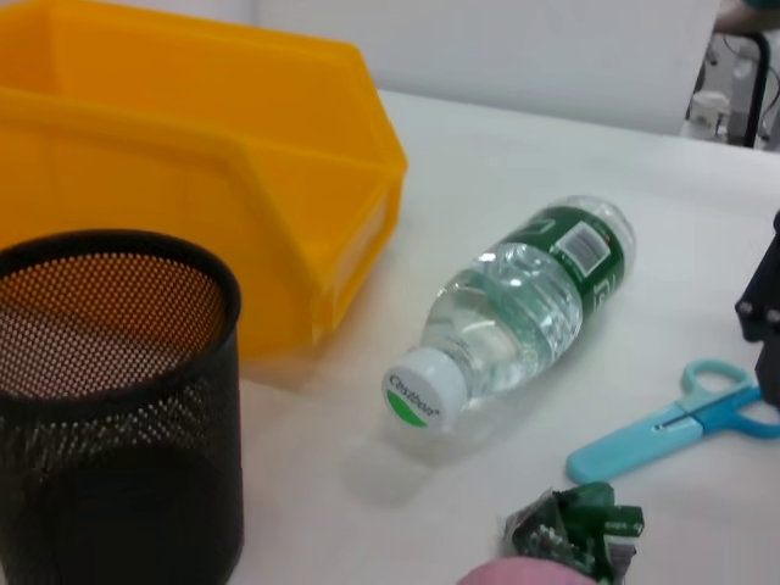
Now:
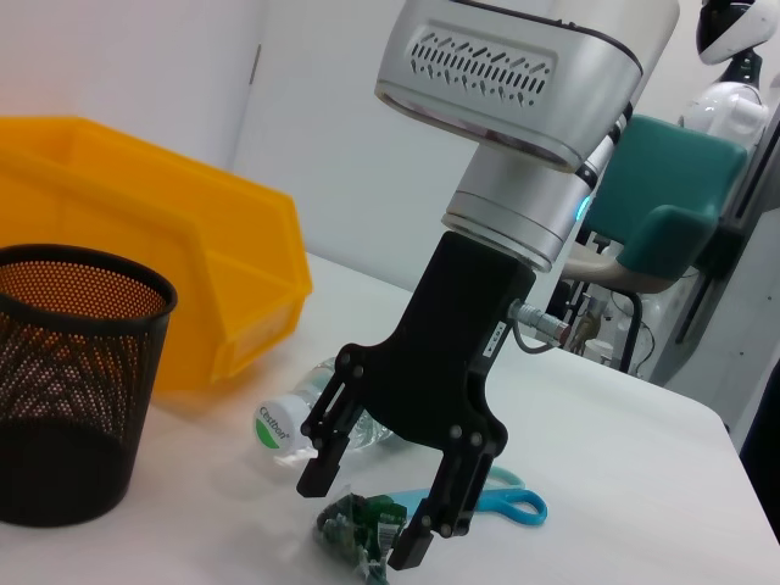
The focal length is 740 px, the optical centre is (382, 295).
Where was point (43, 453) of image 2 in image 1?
[114, 557]
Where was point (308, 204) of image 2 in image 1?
[364, 25]
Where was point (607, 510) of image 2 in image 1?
out of view
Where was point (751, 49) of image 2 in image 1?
out of view
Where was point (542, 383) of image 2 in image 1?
[713, 203]
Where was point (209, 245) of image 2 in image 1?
[260, 134]
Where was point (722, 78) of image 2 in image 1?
out of view
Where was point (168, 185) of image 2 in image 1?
[187, 64]
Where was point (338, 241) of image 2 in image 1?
[410, 66]
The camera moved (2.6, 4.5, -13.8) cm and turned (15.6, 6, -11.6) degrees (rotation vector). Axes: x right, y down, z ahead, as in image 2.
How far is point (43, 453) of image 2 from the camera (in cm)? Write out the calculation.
Same point in image 1: (114, 557)
Lens distortion: small
Corrected for the turn = (114, 557) rotated by (-15.6, -6, 11.6) degrees = (-105, 751)
Parallax in y = 751 - 453 = 298 px
Pixels from centre = 751 - 295 = 456 px
Depth = (focal length · move down - pixels from centre · move ahead) / parallax = (740 · 4.5 - 456 · (-13.8)) / 298 = (3330 - (-6292.8)) / 298 = 9622.8 / 298 = 32.3 cm
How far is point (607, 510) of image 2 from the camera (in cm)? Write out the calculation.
Same point in image 1: out of view, so can't triangulate
Depth by eye ≈ 50.6 cm
